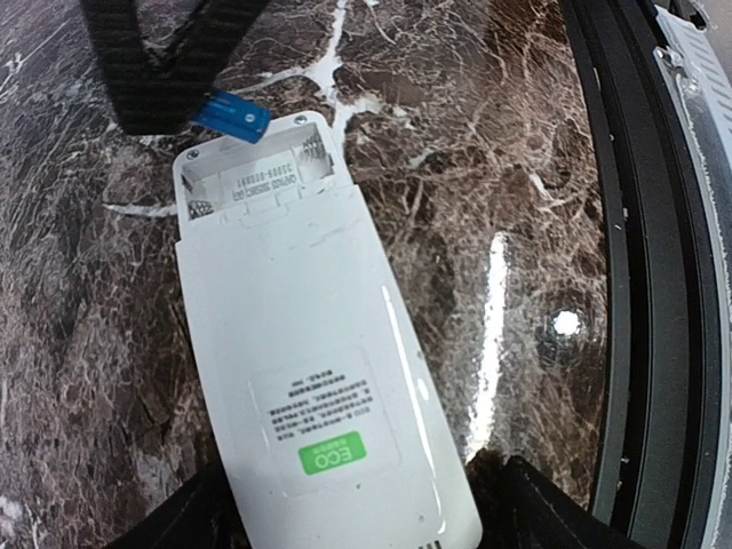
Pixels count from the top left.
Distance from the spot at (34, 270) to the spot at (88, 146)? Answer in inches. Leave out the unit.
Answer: 2.3
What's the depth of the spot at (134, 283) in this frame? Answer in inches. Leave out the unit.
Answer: 4.5
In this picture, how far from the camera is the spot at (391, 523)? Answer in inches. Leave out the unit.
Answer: 3.1
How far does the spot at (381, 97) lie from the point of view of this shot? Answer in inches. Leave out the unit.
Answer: 5.4
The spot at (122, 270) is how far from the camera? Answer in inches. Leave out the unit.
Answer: 4.6
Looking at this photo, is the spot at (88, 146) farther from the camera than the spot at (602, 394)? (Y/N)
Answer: Y.
